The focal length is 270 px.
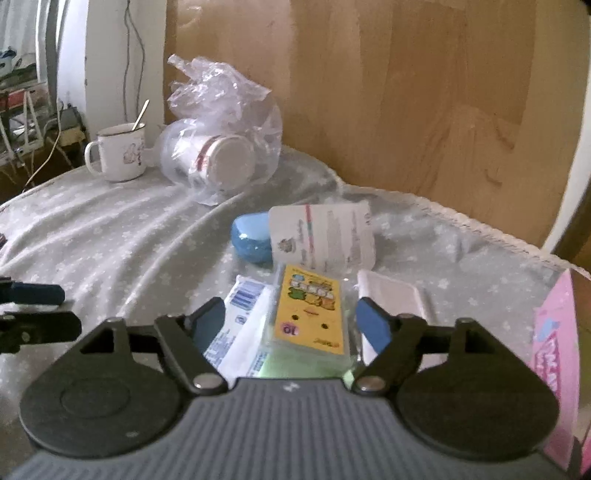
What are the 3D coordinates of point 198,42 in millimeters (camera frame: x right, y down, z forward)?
(-168, -363, 407)

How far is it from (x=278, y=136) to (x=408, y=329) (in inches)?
12.60

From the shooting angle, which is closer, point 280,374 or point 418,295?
point 280,374

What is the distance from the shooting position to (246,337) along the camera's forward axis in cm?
16.8

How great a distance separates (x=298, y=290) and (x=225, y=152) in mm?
232

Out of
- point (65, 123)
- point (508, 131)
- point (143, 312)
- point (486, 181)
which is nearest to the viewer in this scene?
point (143, 312)

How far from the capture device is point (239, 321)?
0.18 m

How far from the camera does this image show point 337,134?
360mm

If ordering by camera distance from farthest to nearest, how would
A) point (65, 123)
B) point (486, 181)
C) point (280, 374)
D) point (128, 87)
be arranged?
point (128, 87) > point (65, 123) > point (486, 181) > point (280, 374)

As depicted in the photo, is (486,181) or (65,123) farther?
(65,123)

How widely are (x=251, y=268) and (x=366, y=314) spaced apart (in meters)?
0.15

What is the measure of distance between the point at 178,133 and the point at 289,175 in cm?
18.0

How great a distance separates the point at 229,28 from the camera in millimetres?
359

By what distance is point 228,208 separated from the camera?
305 mm

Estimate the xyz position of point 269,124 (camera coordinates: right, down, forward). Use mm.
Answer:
(-25, -149, 350)

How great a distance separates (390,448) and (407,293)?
22.1 centimetres

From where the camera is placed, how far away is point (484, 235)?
11.48 inches

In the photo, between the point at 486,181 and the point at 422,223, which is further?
the point at 422,223

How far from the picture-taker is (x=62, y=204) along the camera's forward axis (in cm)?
31.2

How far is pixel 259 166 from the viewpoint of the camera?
35.7 centimetres

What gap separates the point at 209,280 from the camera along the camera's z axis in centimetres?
22.8

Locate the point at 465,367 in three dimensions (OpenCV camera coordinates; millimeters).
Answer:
(45, 33, 53)

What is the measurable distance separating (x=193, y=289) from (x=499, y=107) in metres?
0.37
